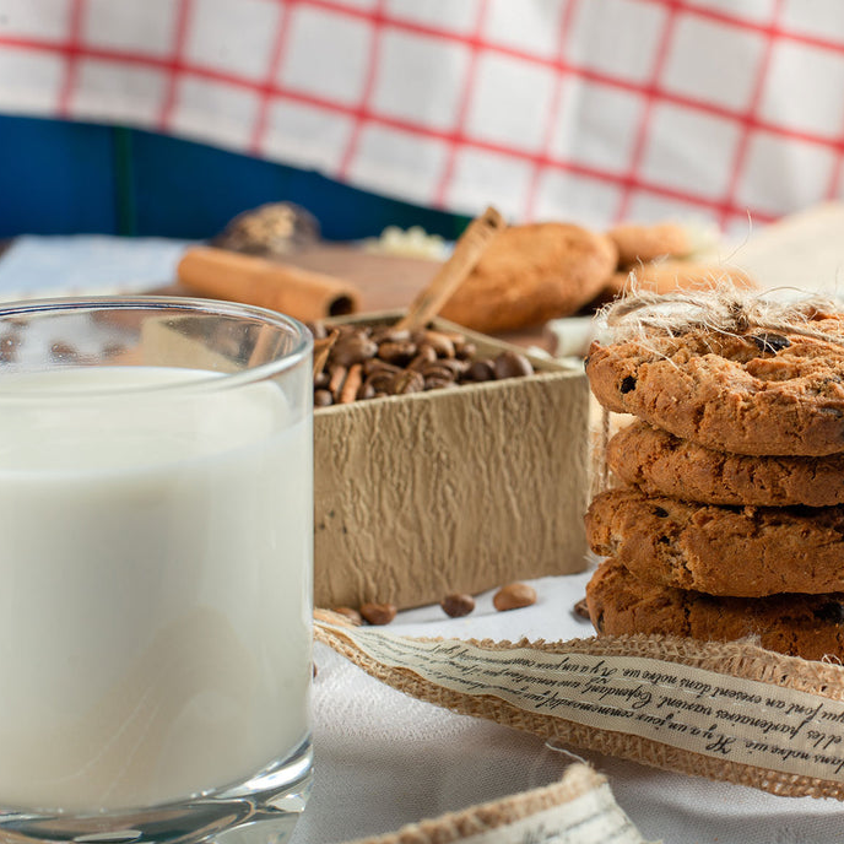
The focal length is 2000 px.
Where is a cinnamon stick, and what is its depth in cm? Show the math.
Pixel: (264, 285)
Opposite edges: (178, 264), (355, 303)
Apparent span = √((355 − 178)² + (303 − 264)²) = 181 px
Actual span ≈ 5.3 cm
Depth = focal length × actual span ÷ apparent span = 2000 × 5.3 ÷ 181 = 58.6 cm
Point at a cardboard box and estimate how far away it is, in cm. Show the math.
Pixel: (450, 486)
Opposite edges: (314, 545), (585, 427)
Apparent span = √((585 − 314)² + (545 − 427)²) = 296 px
Actual span ≈ 6.5 cm
Depth = focal length × actual span ÷ apparent span = 2000 × 6.5 ÷ 296 = 43.9 cm
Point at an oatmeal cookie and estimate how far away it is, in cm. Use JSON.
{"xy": [767, 384], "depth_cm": 36.4}
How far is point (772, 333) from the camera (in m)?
0.379
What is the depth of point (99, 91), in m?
0.753
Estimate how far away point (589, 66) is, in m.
0.793
